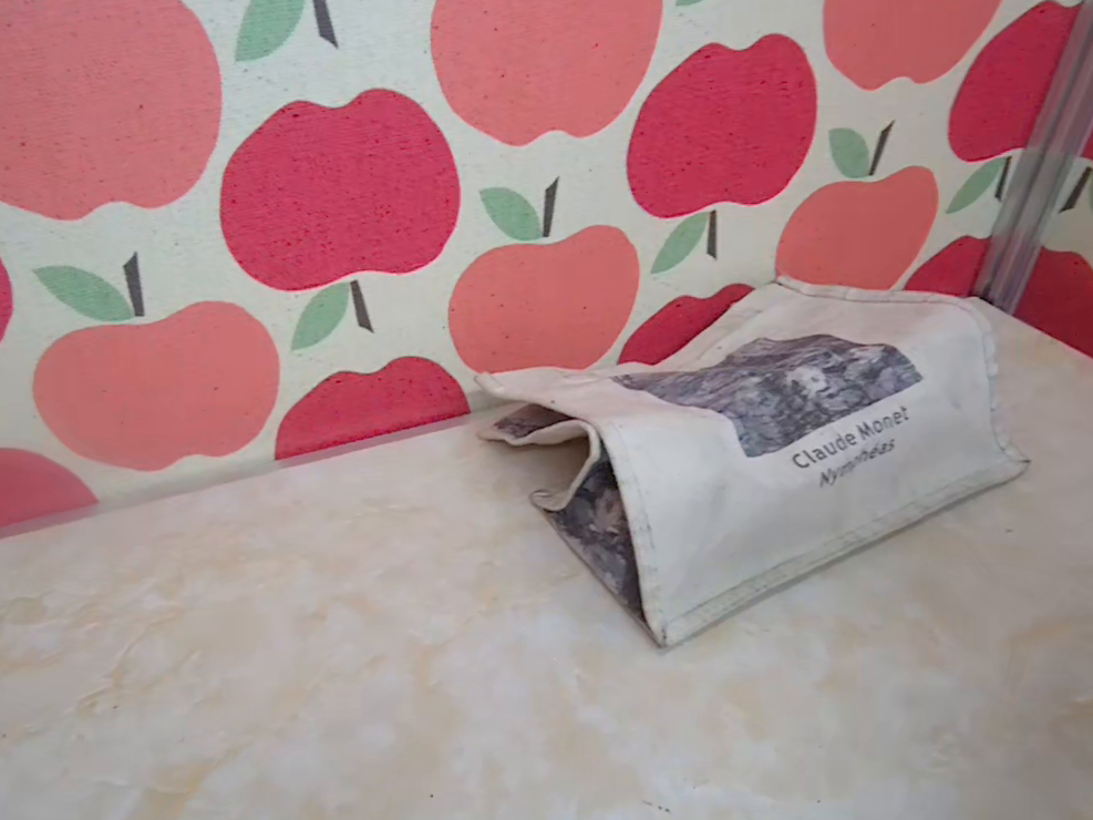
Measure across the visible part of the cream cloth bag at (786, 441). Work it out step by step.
True size ≈ 36.2 cm
Edges: (551, 518), (996, 373)
Size in pixels = √((996 - 551)² + (518 - 373)²) = 468 px
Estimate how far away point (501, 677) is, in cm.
46.4
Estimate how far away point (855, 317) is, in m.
0.622
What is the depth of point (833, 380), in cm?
53.3
